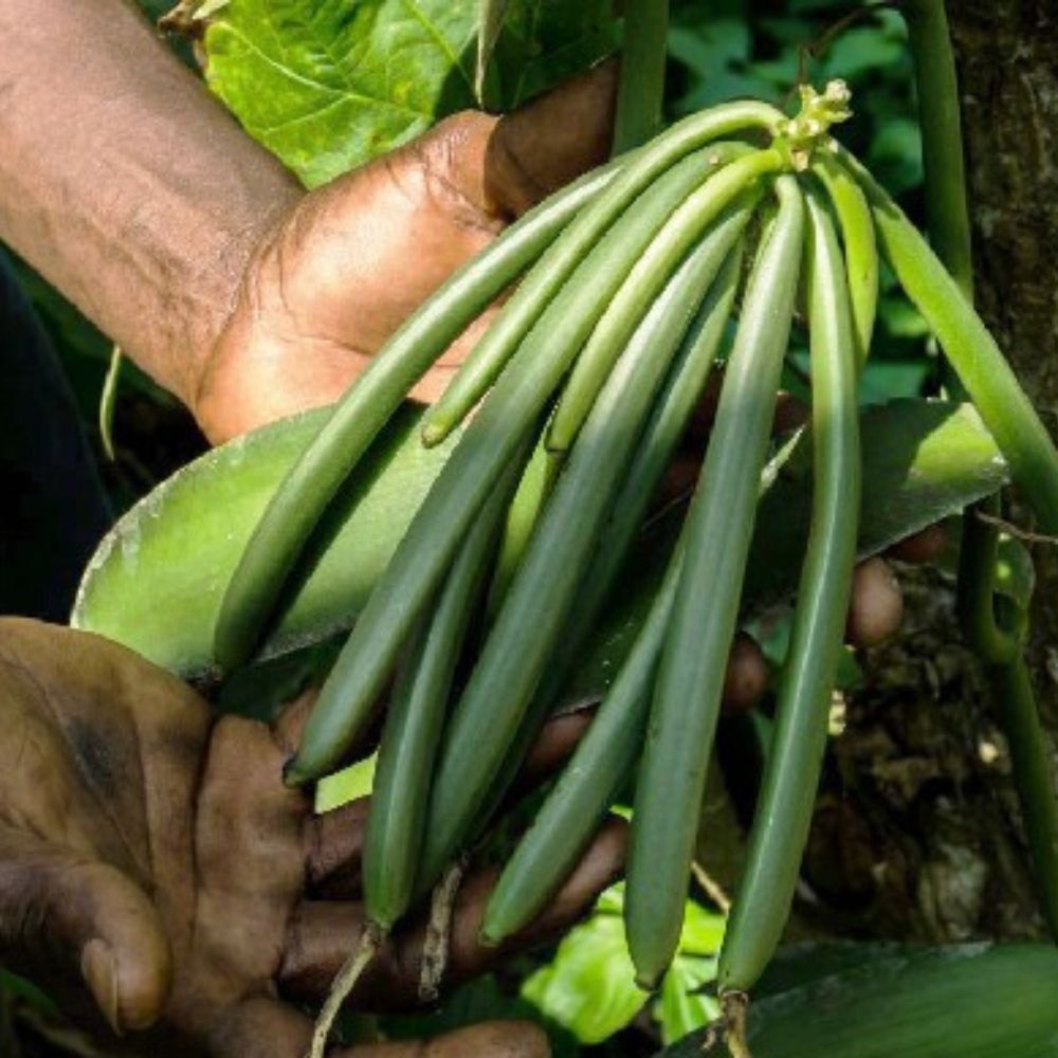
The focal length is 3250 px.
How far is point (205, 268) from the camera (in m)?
0.828
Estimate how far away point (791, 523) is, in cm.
67.3
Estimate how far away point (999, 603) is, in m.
0.727
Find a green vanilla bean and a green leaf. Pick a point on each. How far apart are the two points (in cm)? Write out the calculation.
Green vanilla bean: pixel (708, 602), depth ≈ 62.4 cm
Green leaf: pixel (396, 477), depth ≈ 68.6 cm
Offset across the image ≈ 6.7 cm
Depth offset = 68.6 - 62.4 = 6.2 cm
Straight-line distance = √(offset across the image² + depth offset²) = √(6.7² + 6.2²) = 9.1 cm
